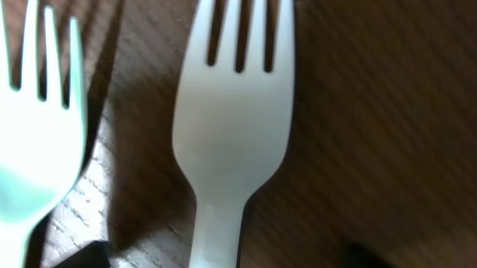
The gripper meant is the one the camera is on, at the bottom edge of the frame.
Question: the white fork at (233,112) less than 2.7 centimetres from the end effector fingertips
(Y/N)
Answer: N

